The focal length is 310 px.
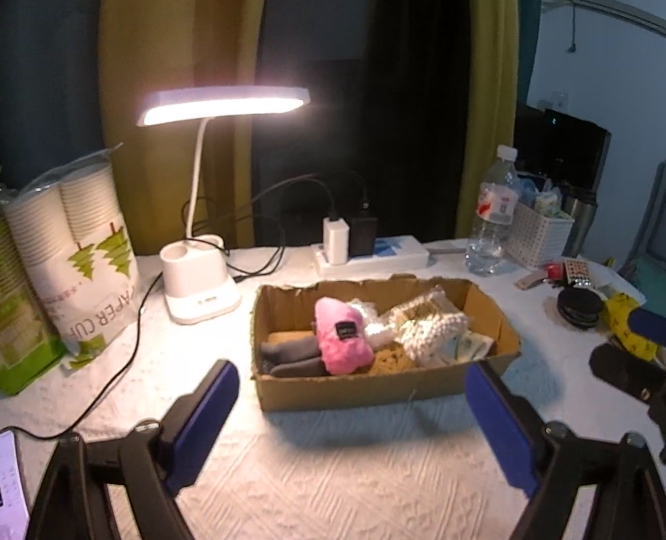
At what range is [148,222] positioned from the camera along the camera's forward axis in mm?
483

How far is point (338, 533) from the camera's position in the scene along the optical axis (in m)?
0.18

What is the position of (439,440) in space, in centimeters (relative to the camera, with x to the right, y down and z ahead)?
(9.9, 16.2, 25.1)

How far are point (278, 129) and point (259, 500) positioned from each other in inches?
30.95

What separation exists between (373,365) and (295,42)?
78.1 centimetres

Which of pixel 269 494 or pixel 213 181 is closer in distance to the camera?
pixel 269 494

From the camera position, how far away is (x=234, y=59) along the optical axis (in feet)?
1.41

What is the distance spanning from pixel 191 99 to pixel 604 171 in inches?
89.17

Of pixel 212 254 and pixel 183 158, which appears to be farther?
pixel 183 158

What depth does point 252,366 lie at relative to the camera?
0.24 m

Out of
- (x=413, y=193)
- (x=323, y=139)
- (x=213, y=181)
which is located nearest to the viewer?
(x=213, y=181)

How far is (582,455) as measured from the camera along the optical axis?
5.0 centimetres

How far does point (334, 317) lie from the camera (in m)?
0.28

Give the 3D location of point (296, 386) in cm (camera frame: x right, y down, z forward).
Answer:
(-3.0, 9.4, 23.9)

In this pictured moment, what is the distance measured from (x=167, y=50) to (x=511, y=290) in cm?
68.6

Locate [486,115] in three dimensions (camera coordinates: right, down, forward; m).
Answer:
(0.516, -0.535, 0.874)

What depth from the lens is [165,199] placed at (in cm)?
47.8

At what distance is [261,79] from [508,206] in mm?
626

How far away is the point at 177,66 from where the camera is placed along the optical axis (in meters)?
0.37

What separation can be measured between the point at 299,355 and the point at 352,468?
11.6 cm

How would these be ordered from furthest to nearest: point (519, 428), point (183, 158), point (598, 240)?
point (598, 240) > point (183, 158) > point (519, 428)

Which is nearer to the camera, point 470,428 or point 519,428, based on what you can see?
point 519,428

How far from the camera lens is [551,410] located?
0.869 ft
